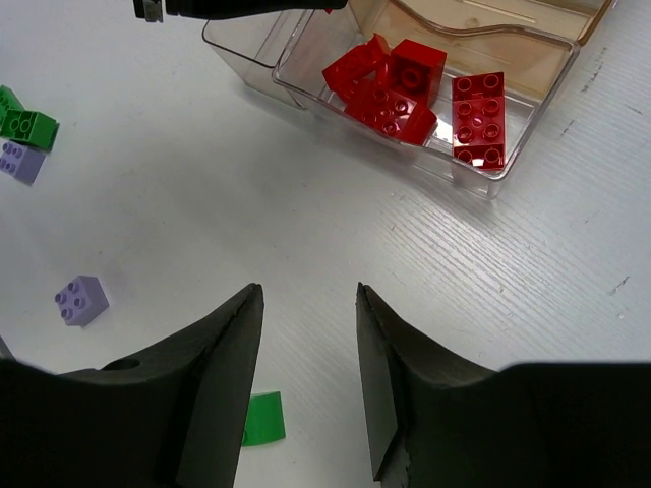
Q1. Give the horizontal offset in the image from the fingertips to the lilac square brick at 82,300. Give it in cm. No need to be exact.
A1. left by 20 cm

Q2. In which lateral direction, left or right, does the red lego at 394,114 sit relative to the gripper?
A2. right

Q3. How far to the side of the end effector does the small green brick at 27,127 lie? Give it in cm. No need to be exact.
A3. left by 30 cm

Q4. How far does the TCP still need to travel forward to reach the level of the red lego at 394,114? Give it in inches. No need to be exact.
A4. 6 in

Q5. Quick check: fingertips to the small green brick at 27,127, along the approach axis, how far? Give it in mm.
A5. 265 mm

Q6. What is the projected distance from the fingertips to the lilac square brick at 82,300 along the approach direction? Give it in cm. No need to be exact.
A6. 9 cm

